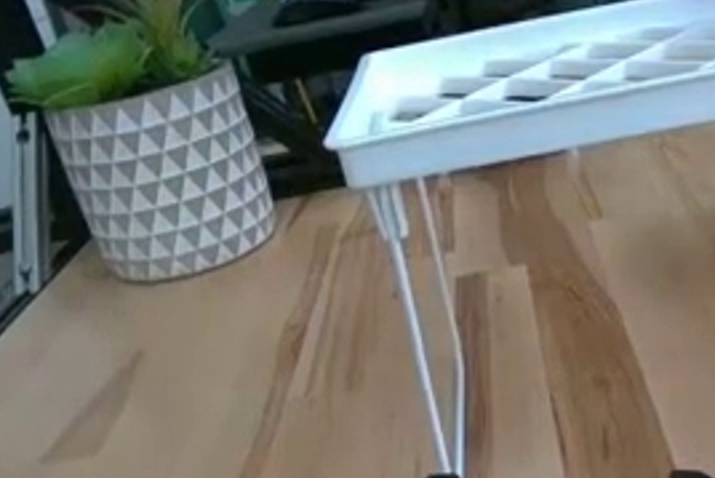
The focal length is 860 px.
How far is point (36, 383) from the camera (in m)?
0.51
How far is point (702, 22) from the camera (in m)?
0.34
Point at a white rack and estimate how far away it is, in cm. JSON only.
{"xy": [702, 73], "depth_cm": 24.9}
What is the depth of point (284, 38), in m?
1.14
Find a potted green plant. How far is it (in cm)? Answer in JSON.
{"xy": [134, 92], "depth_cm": 58.6}
